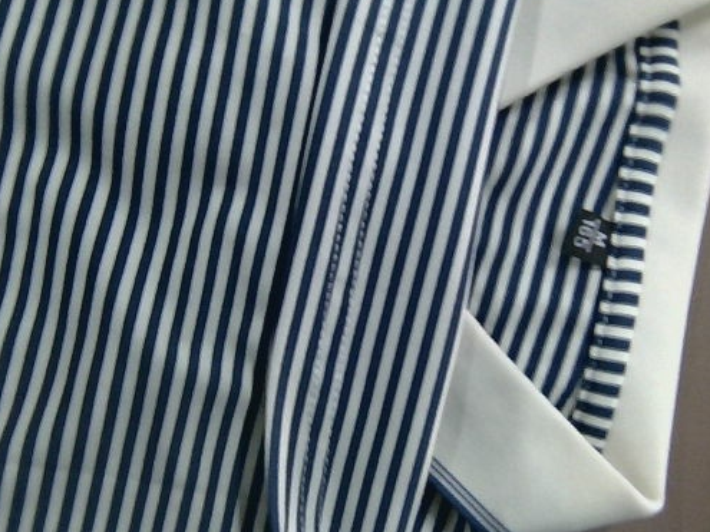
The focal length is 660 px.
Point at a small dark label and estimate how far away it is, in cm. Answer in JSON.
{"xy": [587, 235], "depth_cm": 19.3}
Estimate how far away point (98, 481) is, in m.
0.181
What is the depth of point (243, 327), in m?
0.185
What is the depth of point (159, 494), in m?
0.182
